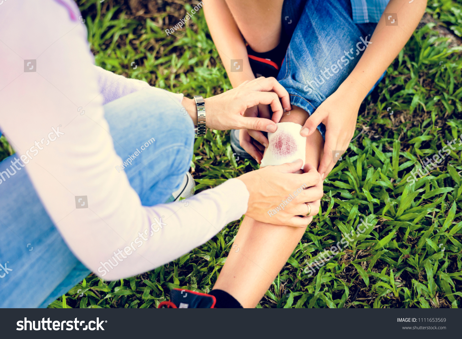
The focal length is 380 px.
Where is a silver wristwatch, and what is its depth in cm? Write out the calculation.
Position in the image: (200, 116)
Opposite edges: (199, 95), (200, 136)
Span in pixels = sqrt((200 - 199)^2 + (136 - 95)^2) = 41 px
True span: about 6.9 cm
Distance = focal length * true span / span in pixels = 380 * 6.9 / 41 = 64.0 cm
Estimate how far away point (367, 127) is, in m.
0.775
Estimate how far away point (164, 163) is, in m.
0.545
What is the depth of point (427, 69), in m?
0.812
